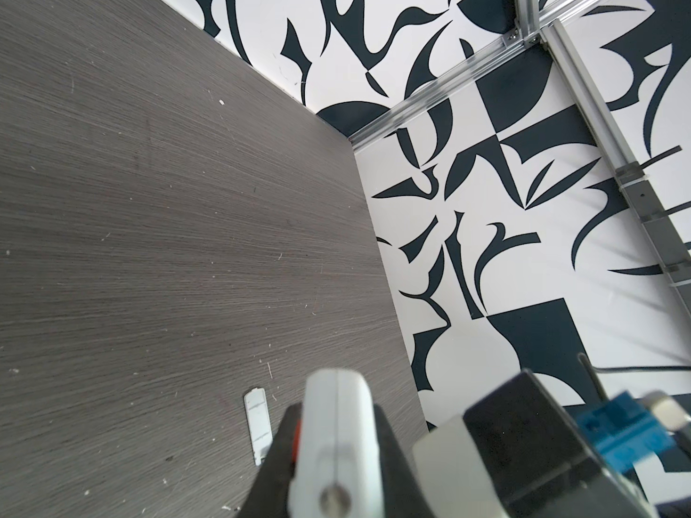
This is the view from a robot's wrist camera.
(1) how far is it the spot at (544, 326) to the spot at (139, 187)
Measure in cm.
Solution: 66.3
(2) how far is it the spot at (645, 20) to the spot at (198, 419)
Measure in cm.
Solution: 86.7
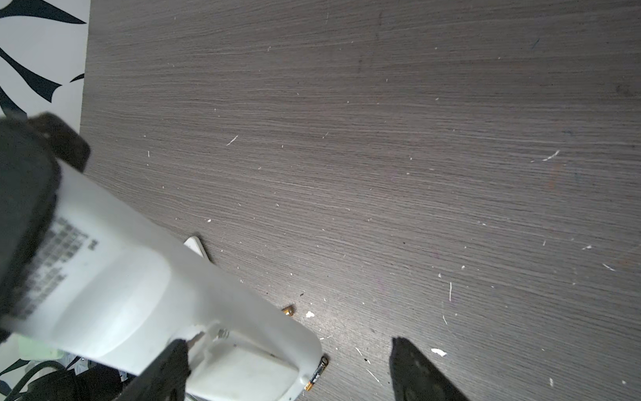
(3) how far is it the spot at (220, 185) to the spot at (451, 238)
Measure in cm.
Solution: 29.7
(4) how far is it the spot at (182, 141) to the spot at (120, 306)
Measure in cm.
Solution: 37.4
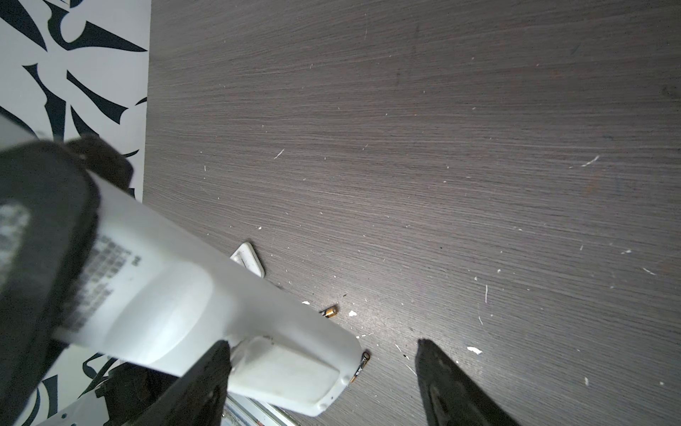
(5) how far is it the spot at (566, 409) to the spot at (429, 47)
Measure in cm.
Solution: 35.1
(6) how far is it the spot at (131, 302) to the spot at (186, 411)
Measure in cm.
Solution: 3.9
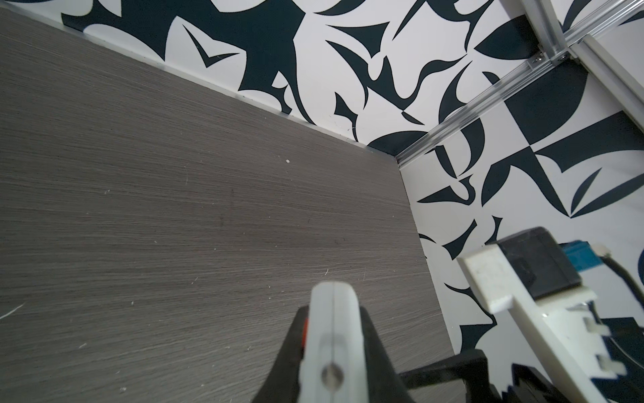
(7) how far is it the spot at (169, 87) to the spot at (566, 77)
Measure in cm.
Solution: 77.3
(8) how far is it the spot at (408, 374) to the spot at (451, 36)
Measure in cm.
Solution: 53.2
